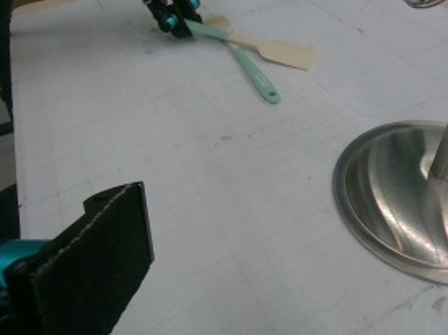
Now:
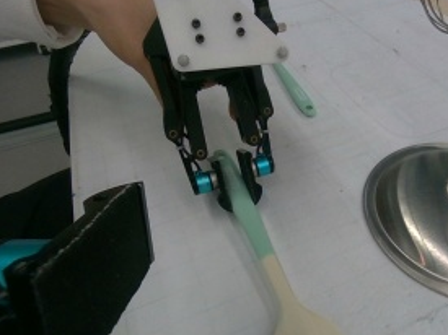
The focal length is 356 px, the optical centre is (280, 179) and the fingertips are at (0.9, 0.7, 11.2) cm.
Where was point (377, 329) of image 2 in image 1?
[354, 322]
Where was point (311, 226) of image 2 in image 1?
[280, 218]
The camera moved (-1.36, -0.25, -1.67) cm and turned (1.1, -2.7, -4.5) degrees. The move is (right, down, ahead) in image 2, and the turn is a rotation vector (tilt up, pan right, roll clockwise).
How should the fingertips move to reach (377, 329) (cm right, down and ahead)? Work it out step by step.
Same point in image 1: (354, 322)
Lens distortion: small
Corrected for the turn = (354, 322) rotated by (-1.1, 2.7, 4.5) degrees = (360, 338)
Disparity in x = 360 - 377 = -17 px
Pixels from centre = 360 - 280 = 80 px
Depth = (focal length * move right - pixels from centre * move ahead) / disparity = (356 * (-1.36) - 80 * (-1.67)) / (-17) = (-484.16 - (-133.6)) / (-17) = -350.56 / (-17) = 20.6 cm
Right of the camera = (x - centre x) * depth / focal length = (377 - 280) * 20.6 / 356 = 5.6 cm
Down from the camera = (y - centre y) * depth / focal length = (329 - 179) * 20.6 / 356 = 8.7 cm
From the fingertips = (right, down, depth) - fingertips = (5.6, 8.7, 20.6) - (0.9, 0.7, 11.2) = (4.7, 8.0, 9.4) cm
Between the fingers? no
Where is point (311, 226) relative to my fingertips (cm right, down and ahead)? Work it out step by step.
Same point in image 1: (280, 218)
Lens distortion: small
Corrected for the turn = (280, 218) rotated by (-1.1, 2.7, 4.5) degrees = (293, 226)
Disparity in x = 293 - 311 = -18 px
Pixels from centre = 293 - 280 = 13 px
Depth = (focal length * move right - pixels from centre * move ahead) / disparity = (356 * (-1.36) - 13 * (-1.67)) / (-18) = (-484.16 - (-21.71)) / (-18) = -462.45 / (-18) = 25.7 cm
Right of the camera = (x - centre x) * depth / focal length = (311 - 280) * 25.7 / 356 = 2.2 cm
Down from the camera = (y - centre y) * depth / focal length = (226 - 179) * 25.7 / 356 = 3.4 cm
From the fingertips = (right, down, depth) - fingertips = (2.2, 3.4, 25.7) - (0.9, 0.7, 11.2) = (1.3, 2.7, 14.5) cm
Between the fingers? no
